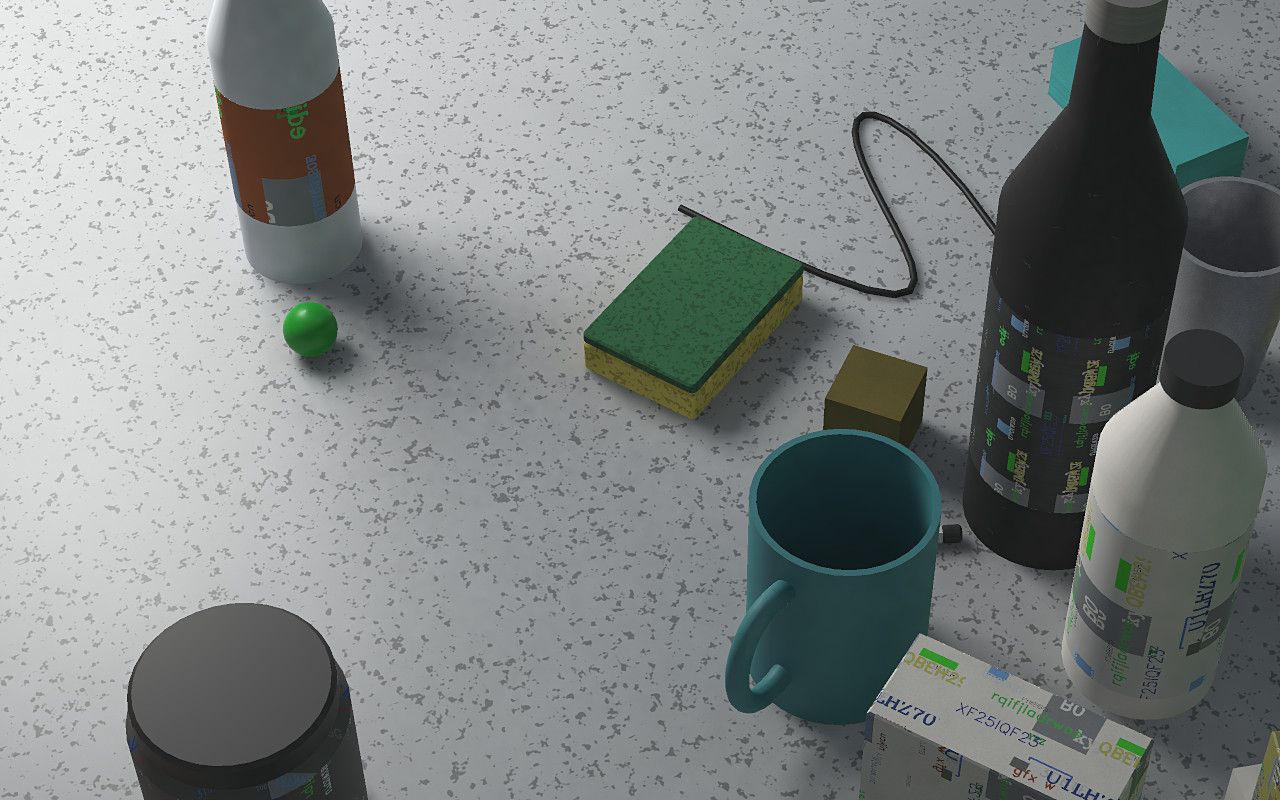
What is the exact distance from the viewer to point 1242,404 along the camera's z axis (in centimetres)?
118.6

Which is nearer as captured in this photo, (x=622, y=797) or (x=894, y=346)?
(x=622, y=797)

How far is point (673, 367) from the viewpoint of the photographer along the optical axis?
46.21 inches

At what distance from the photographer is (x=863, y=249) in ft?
4.137

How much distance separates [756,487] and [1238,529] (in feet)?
0.632

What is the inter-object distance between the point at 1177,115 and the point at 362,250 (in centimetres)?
42.2

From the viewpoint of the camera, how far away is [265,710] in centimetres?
95.4

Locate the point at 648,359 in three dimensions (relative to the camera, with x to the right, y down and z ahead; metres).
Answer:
(0.004, -0.019, 1.178)

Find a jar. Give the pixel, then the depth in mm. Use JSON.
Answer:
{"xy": [242, 711], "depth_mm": 953}

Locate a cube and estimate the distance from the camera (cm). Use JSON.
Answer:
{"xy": [877, 396], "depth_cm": 114.3}

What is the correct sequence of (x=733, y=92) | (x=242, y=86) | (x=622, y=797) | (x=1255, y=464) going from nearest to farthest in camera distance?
(x=1255, y=464) < (x=622, y=797) < (x=242, y=86) < (x=733, y=92)

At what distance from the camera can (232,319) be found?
123.5 centimetres

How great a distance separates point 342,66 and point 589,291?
8.80 inches

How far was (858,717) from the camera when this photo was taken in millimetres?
1062

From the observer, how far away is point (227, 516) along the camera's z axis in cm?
114.9

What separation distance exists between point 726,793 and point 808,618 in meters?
0.087

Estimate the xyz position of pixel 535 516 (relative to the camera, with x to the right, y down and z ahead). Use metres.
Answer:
(-0.048, 0.054, 1.146)

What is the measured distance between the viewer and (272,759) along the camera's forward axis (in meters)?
0.940

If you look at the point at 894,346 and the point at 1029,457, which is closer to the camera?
the point at 1029,457
